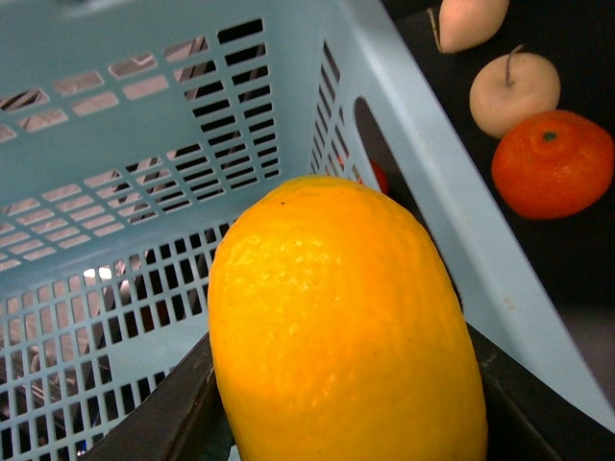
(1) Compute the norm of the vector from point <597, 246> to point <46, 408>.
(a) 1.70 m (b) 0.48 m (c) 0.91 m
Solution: b
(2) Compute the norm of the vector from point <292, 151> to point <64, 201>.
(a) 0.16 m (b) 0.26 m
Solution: a
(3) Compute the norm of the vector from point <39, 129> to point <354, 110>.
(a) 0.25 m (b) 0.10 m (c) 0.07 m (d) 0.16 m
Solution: d
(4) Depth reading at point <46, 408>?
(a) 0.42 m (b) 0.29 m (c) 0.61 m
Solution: b
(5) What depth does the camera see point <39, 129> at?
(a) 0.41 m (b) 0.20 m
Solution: b
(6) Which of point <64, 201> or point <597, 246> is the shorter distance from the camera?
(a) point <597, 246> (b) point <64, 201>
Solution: b
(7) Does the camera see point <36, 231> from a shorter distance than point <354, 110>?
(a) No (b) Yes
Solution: a
